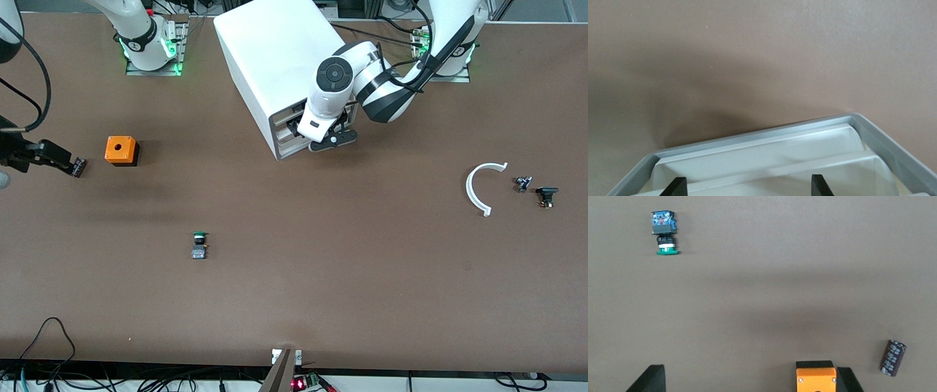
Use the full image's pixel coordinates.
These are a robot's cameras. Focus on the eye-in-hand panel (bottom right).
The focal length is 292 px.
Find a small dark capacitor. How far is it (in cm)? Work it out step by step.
Location: (893, 357)
Endpoints: (886, 374), (898, 341)
Span in the image = √((898 − 886)² + (374 − 341)²) = 35 px
Actual span ≈ 6.5 cm
Distance from the camera = focal length × actual span ÷ span in the image = 292 × 6.5 ÷ 35 = 54.2 cm
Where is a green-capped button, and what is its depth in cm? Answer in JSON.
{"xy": [666, 230], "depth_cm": 51.6}
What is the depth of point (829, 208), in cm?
53.0
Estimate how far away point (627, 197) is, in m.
0.541
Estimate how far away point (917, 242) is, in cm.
53.1
